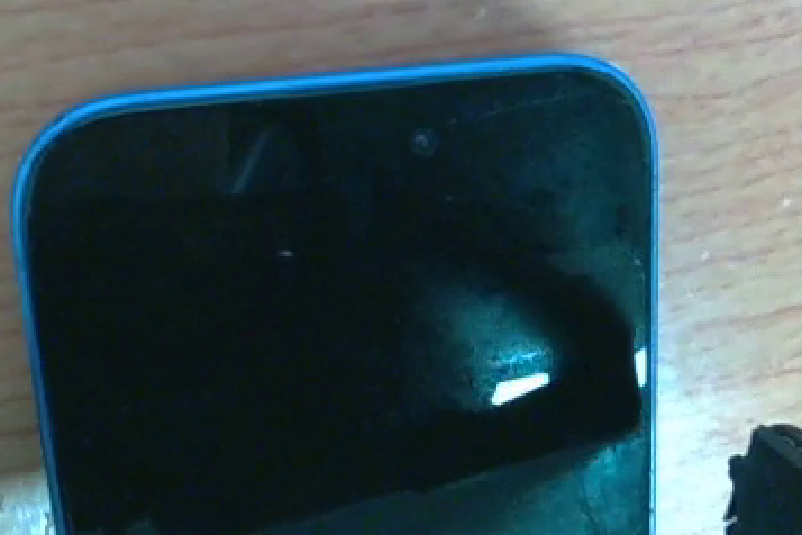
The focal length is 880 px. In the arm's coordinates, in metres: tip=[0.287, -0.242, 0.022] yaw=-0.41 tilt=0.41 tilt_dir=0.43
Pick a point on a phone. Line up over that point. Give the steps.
Phone: at (340, 358)
Spot straight below the gripper: (326, 470)
Error right in the image ≈ 0.002 m
Error up in the image ≈ 0.014 m
Image right, in the arm's axes = (cos(yaw), sin(yaw)) = (cos(-0.41), sin(-0.41)) = (0.917, -0.399)
Image up, in the arm's axes = (-sin(yaw), cos(yaw)) = (0.399, 0.917)
Move = error right * image right + error up * image up = 0.002 * (0.917, -0.399) + 0.014 * (0.399, 0.917) = (0.007, 0.012) m
New position = tip + move = (0.287, -0.242) + (0.007, 0.012) = (0.294, -0.230) m
Distance to move = sqrt(0.007^2 + 0.012^2) = 0.014 m
Lined up before the move (within 0.02 m)? 0.014 < 0.02, so yes
